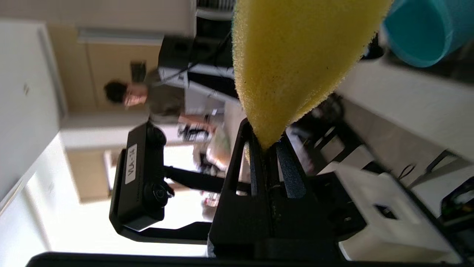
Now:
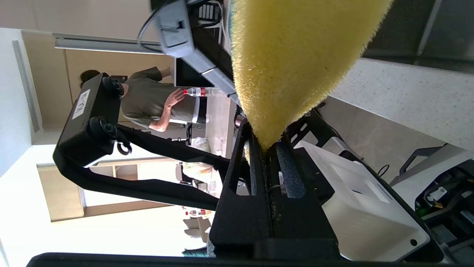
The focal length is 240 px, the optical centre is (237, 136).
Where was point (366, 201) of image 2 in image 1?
[398, 228]
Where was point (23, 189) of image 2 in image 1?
[54, 172]
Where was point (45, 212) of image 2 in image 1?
[73, 195]
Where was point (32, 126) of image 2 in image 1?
[58, 112]
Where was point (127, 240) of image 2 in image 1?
hidden
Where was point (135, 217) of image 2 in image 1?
hidden
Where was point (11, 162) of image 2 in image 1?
[42, 147]
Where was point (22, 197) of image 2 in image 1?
[53, 179]
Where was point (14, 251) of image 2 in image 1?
[50, 228]
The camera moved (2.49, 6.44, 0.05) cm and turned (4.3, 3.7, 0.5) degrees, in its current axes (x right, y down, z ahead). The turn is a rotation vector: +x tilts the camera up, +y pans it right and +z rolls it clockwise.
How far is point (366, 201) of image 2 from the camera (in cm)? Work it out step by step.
In image 1: (398, 228)
Lens distortion: small
Corrected for the turn = (398, 228) rotated by (-4.3, -3.7, -0.5) degrees = (382, 244)
Shift in y = 244 - 201 = 43 px
Pixels from centre = 244 - 136 = 108 px
Depth = (focal length × move down - pixels from centre × move ahead) / shift = (240 × 6.44 - 108 × 0.05) / 43 = (1545.6 - 5.4) / 43 = 1540.2 / 43 = 35.8 cm
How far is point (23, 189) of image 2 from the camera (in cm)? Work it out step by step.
In image 1: (54, 172)
Lens distortion: small
Corrected for the turn = (54, 172) rotated by (-4.3, -3.7, -0.5) degrees = (26, 195)
Shift in y = 195 - 189 = 6 px, too small to triangulate
Depth ≈ 260.1 cm
